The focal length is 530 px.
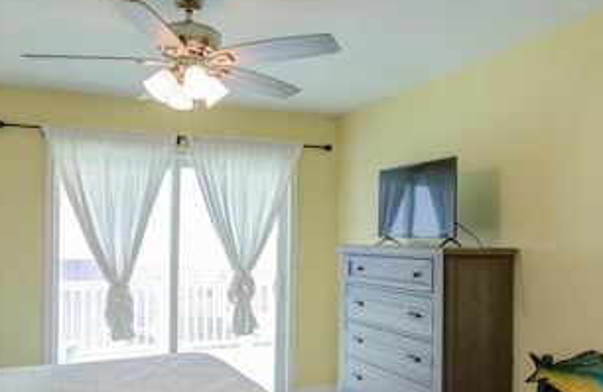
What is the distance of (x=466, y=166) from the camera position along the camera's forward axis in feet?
11.0

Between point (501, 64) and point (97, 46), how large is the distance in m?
2.29

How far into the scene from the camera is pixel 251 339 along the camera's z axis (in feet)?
14.9

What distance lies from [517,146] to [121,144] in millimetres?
2686

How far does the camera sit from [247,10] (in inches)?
99.8

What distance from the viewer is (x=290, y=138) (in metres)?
4.55

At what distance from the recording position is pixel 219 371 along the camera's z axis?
260 cm

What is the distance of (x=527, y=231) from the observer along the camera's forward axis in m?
2.93

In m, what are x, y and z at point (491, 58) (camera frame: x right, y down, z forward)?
(1.10, -0.79, 3.22)

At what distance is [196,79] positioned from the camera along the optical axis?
2133mm

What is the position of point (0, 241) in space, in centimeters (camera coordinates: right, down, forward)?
(-214, 33, 358)

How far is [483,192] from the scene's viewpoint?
3.22m

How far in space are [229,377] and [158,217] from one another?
6.47 ft

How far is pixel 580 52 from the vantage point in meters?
2.71

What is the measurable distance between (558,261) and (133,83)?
112 inches

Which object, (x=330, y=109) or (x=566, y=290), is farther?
(x=330, y=109)

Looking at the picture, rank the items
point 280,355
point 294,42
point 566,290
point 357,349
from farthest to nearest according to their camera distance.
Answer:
point 280,355
point 357,349
point 566,290
point 294,42

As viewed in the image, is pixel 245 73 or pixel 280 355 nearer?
pixel 245 73

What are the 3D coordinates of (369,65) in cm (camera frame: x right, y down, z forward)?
(41, -79, 338)

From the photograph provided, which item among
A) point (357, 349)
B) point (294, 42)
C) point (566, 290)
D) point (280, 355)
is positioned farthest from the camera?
point (280, 355)

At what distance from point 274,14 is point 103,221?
6.83 feet

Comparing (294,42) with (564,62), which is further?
(564,62)

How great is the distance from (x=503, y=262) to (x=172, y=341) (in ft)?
8.40
